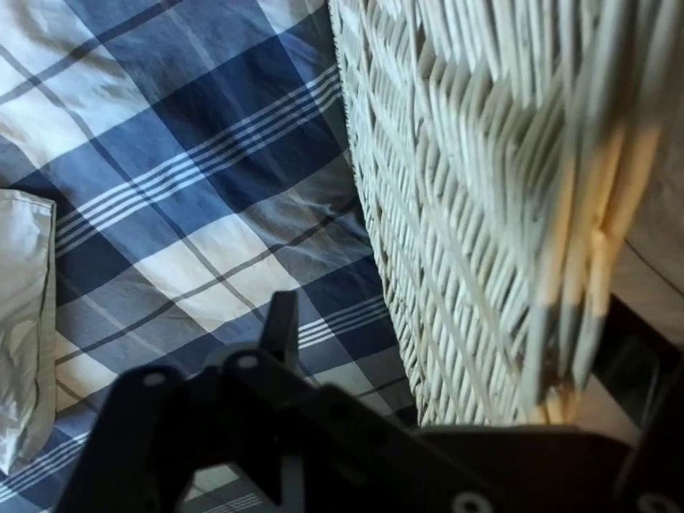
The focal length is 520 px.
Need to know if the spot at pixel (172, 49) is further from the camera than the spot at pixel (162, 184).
no

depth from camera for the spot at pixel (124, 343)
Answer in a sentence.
The range from the camera to the spot at pixel (124, 343) is 74.9 centimeters.

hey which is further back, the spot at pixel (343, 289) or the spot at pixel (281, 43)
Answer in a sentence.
As for the spot at pixel (343, 289) and the spot at pixel (281, 43), the farther away is the spot at pixel (343, 289).

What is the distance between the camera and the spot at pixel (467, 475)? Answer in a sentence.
In camera coordinates, the spot at pixel (467, 475) has a depth of 7.5 centimeters.

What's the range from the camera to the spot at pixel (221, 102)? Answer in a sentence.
The spot at pixel (221, 102) appears at a camera distance of 57.5 centimeters.

